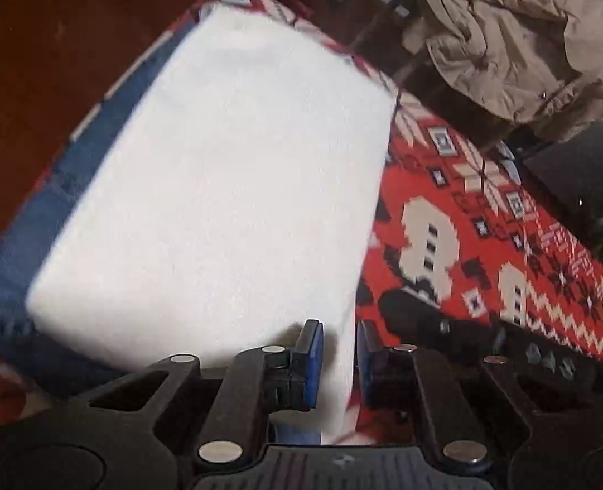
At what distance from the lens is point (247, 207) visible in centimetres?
17.8

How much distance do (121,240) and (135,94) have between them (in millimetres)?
121

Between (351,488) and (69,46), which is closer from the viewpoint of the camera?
(351,488)

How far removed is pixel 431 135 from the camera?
40.5 centimetres

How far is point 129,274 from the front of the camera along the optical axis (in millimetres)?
145

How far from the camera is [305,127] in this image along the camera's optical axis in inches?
8.23

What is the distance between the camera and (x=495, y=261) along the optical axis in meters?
0.387

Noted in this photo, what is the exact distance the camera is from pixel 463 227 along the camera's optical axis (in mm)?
377

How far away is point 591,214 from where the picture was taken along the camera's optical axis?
4.677ft

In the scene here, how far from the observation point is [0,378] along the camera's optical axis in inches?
6.32

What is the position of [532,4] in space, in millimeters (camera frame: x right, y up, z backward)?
(495, 530, -692)

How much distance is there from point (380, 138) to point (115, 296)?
17.3cm

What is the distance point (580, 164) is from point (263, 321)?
1690 millimetres

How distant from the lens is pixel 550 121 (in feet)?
3.042

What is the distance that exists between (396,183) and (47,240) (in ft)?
0.905

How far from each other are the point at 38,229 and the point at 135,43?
90.0cm

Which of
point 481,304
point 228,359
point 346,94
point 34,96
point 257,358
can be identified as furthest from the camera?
point 34,96

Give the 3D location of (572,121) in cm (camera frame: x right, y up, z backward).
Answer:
(70.8, 32.5, -88.9)

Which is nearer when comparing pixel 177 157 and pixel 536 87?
pixel 177 157

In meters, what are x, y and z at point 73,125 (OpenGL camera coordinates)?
(-0.474, 0.239, -0.736)

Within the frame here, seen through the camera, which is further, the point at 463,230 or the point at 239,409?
the point at 463,230

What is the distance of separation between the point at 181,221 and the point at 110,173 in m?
0.035

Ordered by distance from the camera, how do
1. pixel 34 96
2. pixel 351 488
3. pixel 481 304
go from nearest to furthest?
pixel 351 488, pixel 481 304, pixel 34 96
